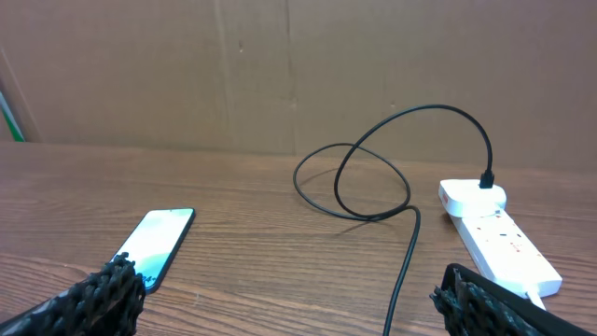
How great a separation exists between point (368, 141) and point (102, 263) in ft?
1.577

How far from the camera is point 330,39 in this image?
0.541m

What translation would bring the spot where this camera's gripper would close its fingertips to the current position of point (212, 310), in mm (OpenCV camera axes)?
(-85, 111, 211)

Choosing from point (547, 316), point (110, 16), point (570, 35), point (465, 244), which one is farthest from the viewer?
point (110, 16)

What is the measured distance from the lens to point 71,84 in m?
0.760

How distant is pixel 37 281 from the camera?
1.170 feet

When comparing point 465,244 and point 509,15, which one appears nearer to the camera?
point 465,244

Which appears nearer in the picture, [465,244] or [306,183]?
[465,244]

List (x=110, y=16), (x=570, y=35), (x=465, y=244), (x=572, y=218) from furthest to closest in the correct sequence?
(x=110, y=16) → (x=570, y=35) → (x=572, y=218) → (x=465, y=244)

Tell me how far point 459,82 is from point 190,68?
522 millimetres

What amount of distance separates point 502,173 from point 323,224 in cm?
35.0

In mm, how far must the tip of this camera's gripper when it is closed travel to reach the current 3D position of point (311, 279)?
256

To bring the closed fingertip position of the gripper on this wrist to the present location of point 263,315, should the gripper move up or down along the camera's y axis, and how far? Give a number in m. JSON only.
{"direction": "down", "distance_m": 0.111}

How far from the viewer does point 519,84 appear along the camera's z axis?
1.620ft

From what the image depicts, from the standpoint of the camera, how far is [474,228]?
1.171 feet

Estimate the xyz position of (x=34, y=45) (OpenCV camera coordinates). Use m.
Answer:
(-0.643, -0.299, 0.741)

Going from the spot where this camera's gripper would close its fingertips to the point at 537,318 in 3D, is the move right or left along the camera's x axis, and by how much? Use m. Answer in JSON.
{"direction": "right", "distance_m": 0.050}

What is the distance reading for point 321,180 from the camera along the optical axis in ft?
1.781

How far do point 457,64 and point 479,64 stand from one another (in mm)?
34

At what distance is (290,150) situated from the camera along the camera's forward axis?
25.91 inches

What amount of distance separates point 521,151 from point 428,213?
0.255 m

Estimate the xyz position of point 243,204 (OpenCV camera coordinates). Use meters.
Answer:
(-0.082, 0.060, 0.482)

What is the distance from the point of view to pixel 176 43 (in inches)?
24.58

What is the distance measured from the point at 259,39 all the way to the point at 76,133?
61.7cm

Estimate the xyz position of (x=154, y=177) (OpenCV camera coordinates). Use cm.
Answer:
(-27.7, 2.2, 59.2)

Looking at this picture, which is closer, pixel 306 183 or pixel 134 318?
pixel 134 318

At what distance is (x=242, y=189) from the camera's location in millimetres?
531
